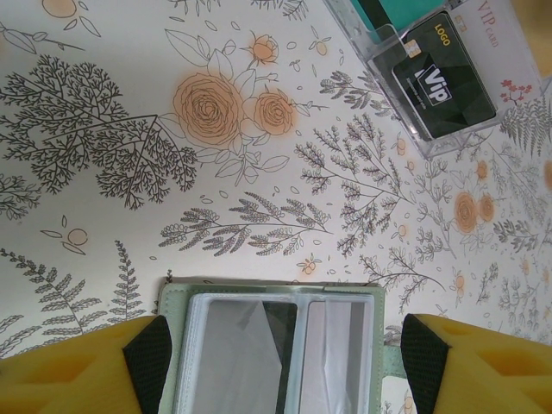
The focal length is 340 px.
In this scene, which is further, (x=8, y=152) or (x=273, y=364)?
(x=273, y=364)

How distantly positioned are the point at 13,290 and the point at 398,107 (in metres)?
0.269

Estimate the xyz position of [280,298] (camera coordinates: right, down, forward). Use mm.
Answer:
(1, 51, 187)

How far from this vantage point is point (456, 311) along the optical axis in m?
0.301

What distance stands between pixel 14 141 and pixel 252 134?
0.112 m

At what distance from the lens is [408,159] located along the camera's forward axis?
0.901 feet

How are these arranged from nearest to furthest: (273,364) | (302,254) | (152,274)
1. (152,274)
2. (273,364)
3. (302,254)

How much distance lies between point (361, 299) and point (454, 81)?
0.170 m

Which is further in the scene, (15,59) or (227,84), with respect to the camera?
(227,84)

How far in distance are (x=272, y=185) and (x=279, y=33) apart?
0.097 m

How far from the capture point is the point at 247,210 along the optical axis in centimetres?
19.2

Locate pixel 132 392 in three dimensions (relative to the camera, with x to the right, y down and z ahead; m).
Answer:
(-0.032, 0.040, 0.072)

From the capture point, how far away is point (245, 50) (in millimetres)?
197

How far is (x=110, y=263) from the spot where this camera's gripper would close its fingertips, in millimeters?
98

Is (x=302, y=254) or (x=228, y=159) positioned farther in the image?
(x=302, y=254)

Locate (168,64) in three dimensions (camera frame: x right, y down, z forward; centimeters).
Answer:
(-5.7, -7.4, 17.1)

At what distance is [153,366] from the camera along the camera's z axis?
8.3cm

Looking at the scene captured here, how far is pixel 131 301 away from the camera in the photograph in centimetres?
15.6

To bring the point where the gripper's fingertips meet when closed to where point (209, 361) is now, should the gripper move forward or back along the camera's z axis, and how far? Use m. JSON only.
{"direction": "forward", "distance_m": 0.073}

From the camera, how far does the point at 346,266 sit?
23.0 centimetres

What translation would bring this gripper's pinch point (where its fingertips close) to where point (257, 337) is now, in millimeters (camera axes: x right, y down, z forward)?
(-13, 35, 86)

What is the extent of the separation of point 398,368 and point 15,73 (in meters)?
0.287

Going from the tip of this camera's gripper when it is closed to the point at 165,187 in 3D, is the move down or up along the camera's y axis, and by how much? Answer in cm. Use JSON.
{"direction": "up", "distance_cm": 4.4}

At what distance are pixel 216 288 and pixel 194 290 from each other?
0.012 meters

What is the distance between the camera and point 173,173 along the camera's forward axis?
0.170 meters

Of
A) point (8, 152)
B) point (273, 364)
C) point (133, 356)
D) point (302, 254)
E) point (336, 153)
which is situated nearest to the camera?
point (133, 356)

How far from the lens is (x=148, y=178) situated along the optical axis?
16.3 centimetres
